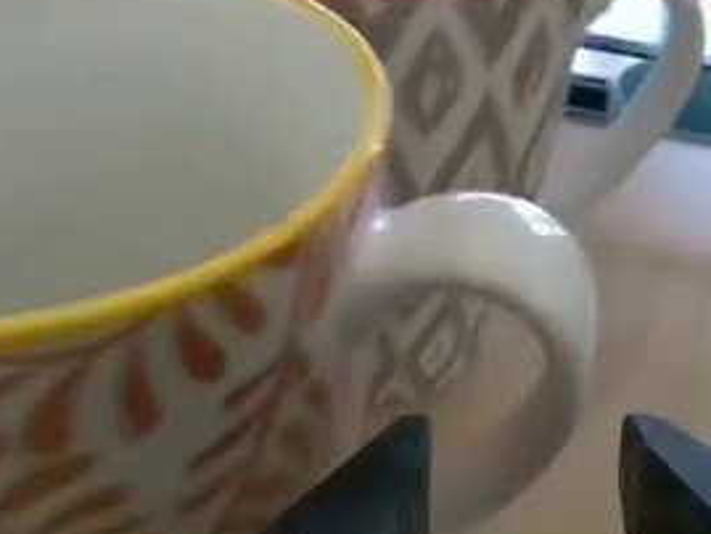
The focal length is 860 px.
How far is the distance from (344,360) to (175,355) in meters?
0.028

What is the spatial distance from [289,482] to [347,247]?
30 millimetres

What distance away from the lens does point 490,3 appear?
13.6 centimetres

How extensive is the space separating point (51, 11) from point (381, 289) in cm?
6.7

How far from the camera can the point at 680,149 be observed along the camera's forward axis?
298 mm

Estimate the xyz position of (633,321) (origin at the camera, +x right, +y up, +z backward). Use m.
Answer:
(0.076, -0.015, -0.226)

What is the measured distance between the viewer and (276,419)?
9.2cm

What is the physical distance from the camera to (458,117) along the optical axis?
14.8 cm

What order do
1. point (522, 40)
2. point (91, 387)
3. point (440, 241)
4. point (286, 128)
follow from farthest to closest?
point (522, 40)
point (286, 128)
point (440, 241)
point (91, 387)

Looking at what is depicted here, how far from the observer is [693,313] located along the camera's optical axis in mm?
229

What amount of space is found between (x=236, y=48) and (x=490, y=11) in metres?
0.042

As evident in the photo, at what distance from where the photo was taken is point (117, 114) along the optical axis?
0.131 metres

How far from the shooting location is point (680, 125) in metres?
0.469

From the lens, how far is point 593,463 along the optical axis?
0.188 m

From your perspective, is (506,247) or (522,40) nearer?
(506,247)

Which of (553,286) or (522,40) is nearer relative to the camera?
(553,286)

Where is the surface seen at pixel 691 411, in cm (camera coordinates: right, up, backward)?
(8.2, -3.5, -20.1)

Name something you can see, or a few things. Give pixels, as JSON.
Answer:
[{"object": "handle", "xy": [503, 329]}]
